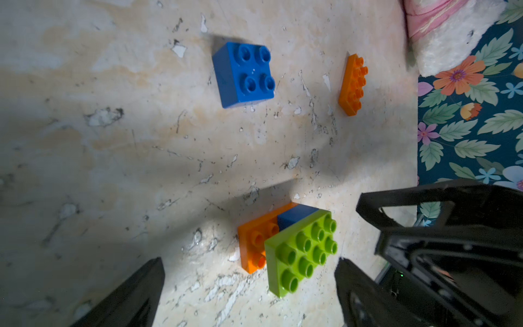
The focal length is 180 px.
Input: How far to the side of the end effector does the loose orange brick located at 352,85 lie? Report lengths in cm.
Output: right by 12.1cm
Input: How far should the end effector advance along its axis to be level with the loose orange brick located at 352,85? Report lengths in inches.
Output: 6.9in
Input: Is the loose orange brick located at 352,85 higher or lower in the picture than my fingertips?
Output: higher
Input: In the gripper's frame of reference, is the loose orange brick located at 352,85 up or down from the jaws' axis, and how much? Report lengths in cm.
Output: up by 6.9cm
